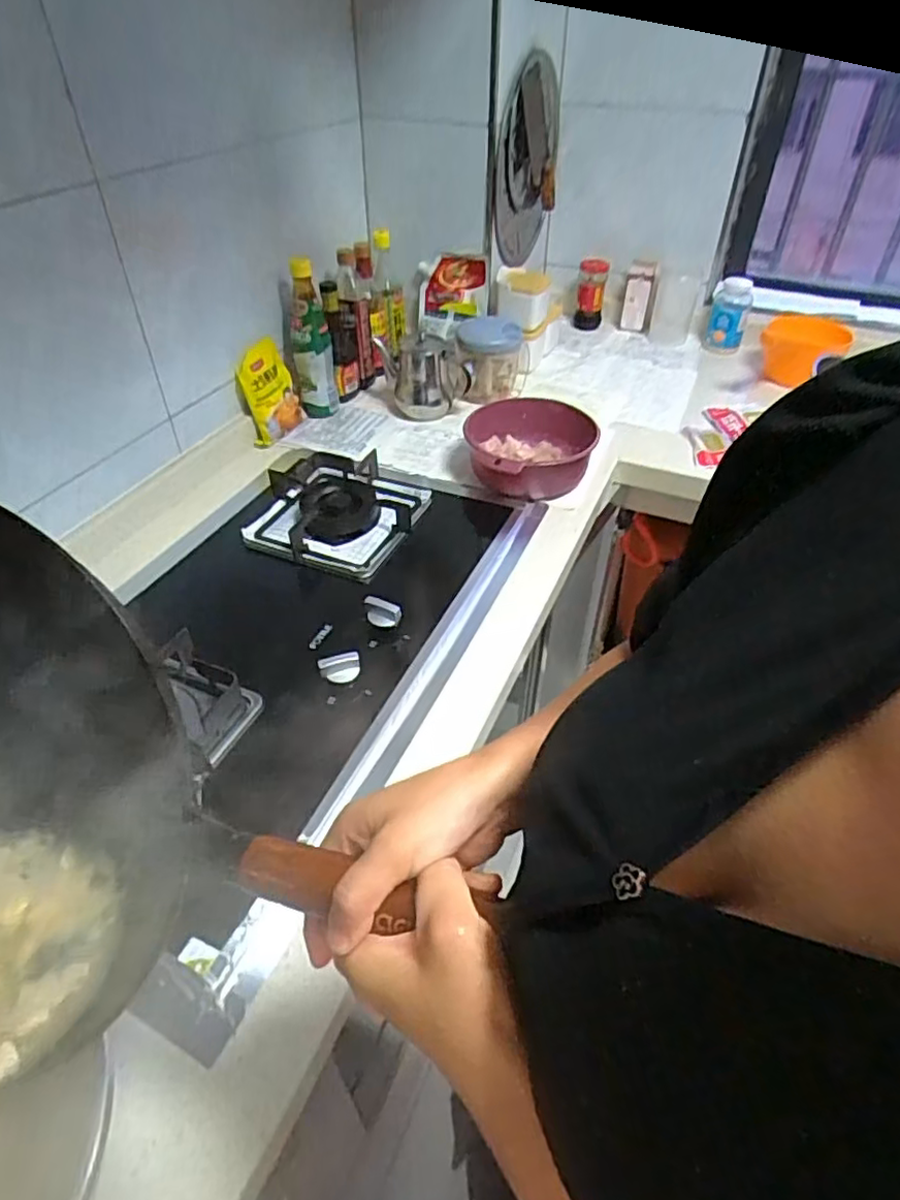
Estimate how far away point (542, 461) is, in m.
1.006
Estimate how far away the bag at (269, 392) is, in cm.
110.8
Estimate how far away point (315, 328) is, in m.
1.084
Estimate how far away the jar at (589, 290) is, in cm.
152.2
